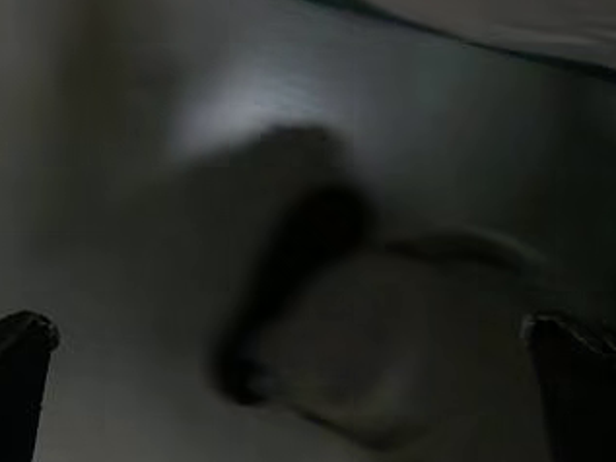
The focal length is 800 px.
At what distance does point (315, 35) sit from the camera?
588 millimetres

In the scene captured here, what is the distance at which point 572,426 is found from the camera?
0.334 ft

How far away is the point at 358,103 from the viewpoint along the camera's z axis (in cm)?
60.2

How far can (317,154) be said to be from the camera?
605 mm

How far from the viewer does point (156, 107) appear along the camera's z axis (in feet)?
1.91

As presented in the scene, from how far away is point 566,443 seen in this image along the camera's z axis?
10.3 centimetres

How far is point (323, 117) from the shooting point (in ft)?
1.97

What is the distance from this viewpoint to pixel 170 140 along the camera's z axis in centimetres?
58.9
